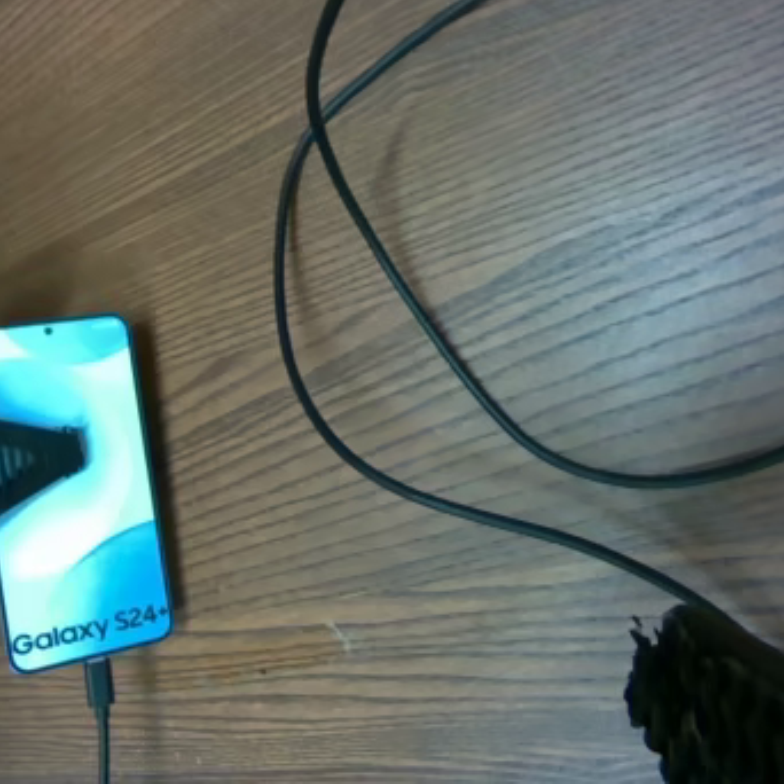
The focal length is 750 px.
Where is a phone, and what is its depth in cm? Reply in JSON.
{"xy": [51, 370], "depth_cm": 35.3}
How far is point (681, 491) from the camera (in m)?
0.265
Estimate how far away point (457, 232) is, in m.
0.305
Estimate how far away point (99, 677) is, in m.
0.361
